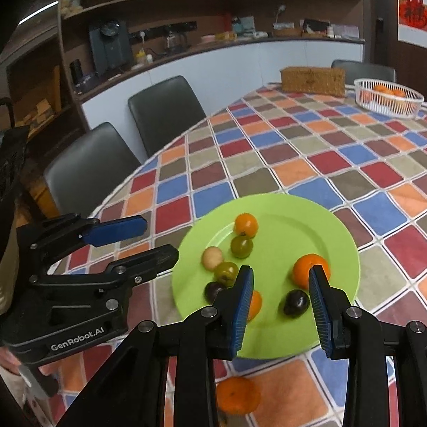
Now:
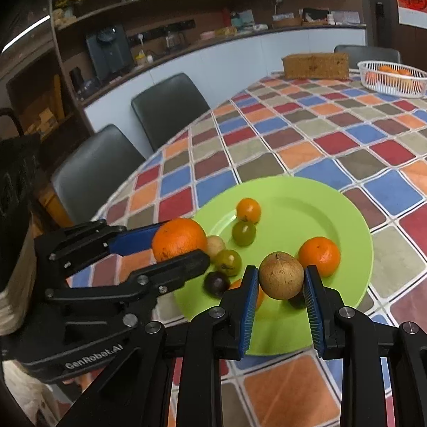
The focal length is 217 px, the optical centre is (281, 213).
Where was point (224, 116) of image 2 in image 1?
[221, 125]
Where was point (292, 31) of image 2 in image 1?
[291, 41]
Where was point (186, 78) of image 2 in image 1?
[183, 81]
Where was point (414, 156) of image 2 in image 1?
[402, 178]
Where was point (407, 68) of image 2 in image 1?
[401, 88]
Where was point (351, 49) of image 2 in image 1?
[348, 65]
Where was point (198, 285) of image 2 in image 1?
[198, 293]
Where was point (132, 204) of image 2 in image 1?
[128, 208]
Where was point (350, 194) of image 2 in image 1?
[341, 214]
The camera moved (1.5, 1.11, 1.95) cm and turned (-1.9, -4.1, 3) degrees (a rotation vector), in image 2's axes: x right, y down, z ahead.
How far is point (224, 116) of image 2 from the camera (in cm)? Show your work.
Match in image 1: (221, 125)
Lens distortion: too large to triangulate
Depth by eye: about 55.7 cm
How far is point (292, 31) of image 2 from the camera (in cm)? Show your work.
Match in image 1: (291, 41)
Lens distortion: too large to triangulate
Depth by eye: about 130.8 cm
